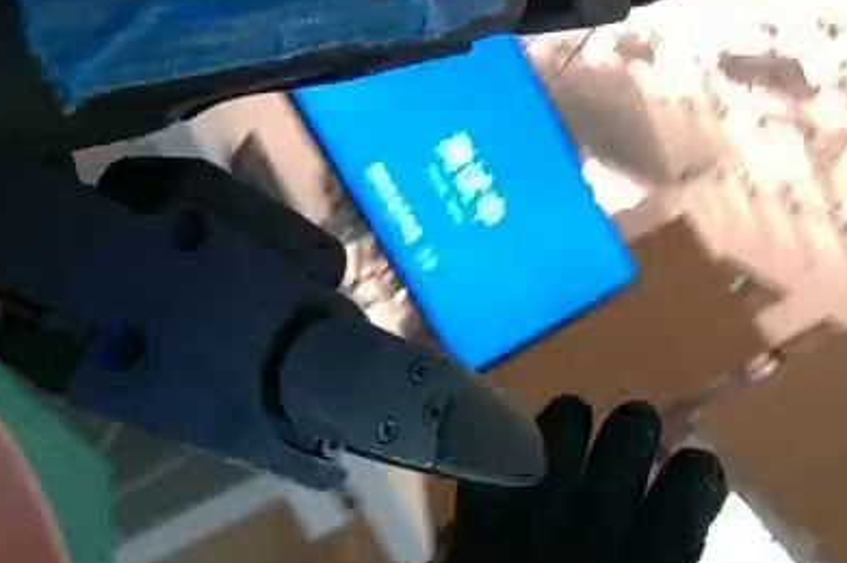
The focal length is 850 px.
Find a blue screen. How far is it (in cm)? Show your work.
Location: (475, 202)
Edge pixels: (376, 239), (564, 128)
Apparent size = sqrt((564 - 376)^2 + (239 - 128)^2) = 218 px
Real size: about 33.2 cm
Depth = focal length * real size / apparent size = 850 * 33.2 / 218 = 129.4 cm
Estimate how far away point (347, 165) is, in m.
1.243
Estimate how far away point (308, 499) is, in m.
1.112
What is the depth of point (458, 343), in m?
1.314
